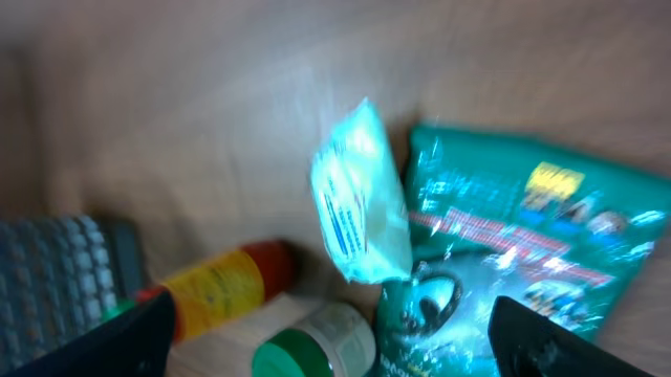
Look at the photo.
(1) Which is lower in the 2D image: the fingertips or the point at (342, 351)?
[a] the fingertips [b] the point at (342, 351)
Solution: b
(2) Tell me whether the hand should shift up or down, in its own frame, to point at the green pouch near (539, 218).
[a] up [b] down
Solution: b
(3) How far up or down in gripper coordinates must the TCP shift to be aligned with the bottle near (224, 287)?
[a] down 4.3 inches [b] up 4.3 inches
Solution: a
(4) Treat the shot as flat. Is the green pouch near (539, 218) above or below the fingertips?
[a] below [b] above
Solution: b
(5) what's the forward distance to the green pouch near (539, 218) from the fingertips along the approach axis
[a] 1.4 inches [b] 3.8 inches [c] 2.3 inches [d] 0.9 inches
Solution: b
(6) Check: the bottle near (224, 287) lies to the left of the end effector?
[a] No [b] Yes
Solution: b
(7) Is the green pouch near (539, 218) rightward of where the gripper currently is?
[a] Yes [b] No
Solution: a
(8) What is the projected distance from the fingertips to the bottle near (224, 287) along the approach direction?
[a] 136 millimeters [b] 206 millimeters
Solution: a
